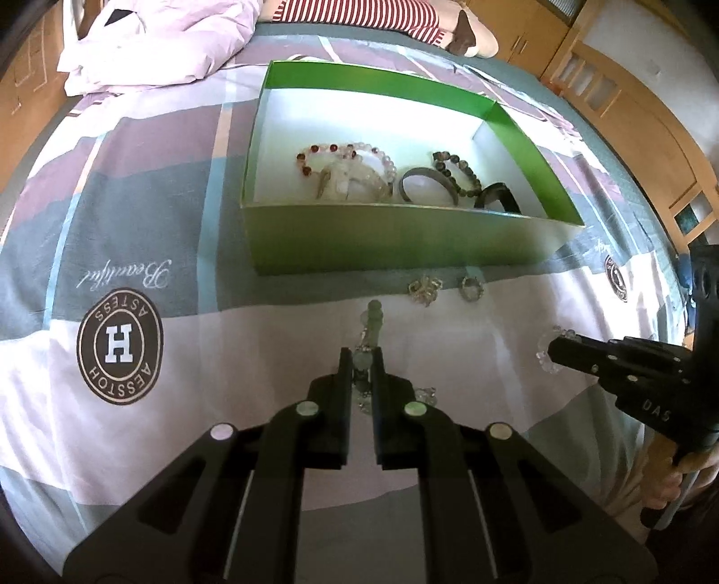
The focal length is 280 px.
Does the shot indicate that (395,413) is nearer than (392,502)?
Yes

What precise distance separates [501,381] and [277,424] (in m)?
0.179

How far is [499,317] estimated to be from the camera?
0.206 meters

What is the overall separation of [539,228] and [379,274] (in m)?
0.130

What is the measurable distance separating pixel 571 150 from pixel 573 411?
0.618 m

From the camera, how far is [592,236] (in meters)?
0.312

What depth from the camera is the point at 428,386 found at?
169 millimetres

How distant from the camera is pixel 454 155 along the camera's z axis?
0.278 metres

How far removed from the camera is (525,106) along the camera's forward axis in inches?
20.57

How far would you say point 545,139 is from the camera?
43.9 centimetres

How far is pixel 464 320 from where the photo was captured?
0.197m

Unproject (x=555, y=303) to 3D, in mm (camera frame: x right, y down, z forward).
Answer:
(199, 18, 229)

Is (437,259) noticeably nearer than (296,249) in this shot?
No

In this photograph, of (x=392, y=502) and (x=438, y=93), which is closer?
(x=392, y=502)

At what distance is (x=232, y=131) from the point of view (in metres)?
0.236

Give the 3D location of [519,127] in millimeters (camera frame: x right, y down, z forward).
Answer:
(184, -182, 240)

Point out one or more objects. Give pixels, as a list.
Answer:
- pale green bead strand (372,320)

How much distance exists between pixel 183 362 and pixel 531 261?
1.005ft
